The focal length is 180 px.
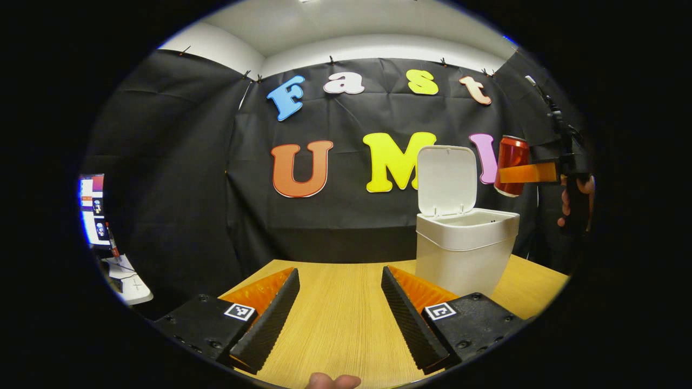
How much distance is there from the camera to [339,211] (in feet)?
2.38

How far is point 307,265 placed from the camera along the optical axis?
66.6cm

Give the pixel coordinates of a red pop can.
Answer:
(511,161)

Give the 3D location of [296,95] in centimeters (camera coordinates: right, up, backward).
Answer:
(-25.9, 62.8, -75.4)

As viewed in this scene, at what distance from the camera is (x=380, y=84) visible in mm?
714

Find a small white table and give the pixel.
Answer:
(127, 281)

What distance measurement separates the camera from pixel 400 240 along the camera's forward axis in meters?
0.69

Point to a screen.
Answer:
(92, 208)

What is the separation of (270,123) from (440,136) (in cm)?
85.8

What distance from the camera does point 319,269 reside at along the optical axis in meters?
0.62

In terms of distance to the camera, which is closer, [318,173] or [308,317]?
[308,317]

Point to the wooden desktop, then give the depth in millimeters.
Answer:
(346, 319), 319 millimeters

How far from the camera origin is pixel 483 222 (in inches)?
13.14

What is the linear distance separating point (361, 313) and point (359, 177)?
583mm

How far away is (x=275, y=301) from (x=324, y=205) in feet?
2.14

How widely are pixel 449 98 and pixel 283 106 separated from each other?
90.7 cm

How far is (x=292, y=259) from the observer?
0.74m

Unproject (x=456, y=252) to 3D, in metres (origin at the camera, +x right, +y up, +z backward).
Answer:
(0.180, -0.099, -0.223)

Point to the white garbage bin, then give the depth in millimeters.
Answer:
(464, 248), 214 millimeters

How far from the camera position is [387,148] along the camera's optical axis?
2.364 feet

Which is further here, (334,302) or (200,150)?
(200,150)

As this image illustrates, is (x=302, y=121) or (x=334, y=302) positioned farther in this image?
(x=302, y=121)
